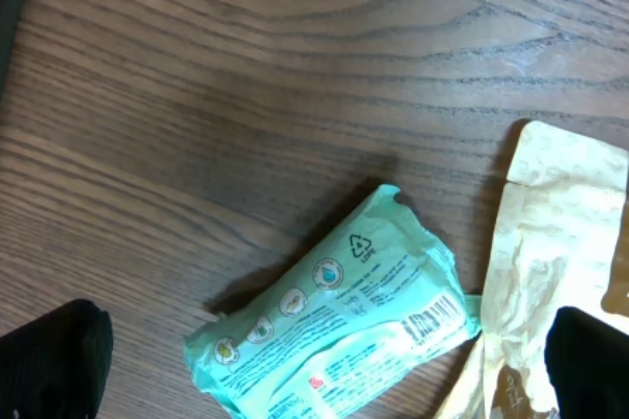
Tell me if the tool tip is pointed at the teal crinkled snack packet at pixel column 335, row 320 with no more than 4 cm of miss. nope
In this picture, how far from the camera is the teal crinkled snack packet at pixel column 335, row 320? 19.3 cm
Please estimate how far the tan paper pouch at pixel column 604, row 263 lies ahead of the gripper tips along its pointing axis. 6.7 cm
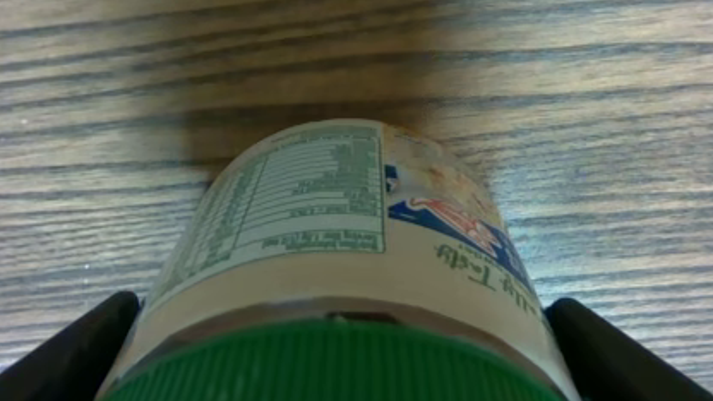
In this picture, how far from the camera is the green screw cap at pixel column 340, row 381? 5.6 cm
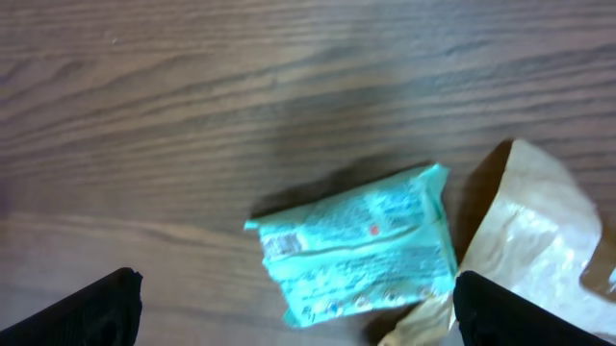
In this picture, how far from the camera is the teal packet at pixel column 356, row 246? 18.2 cm
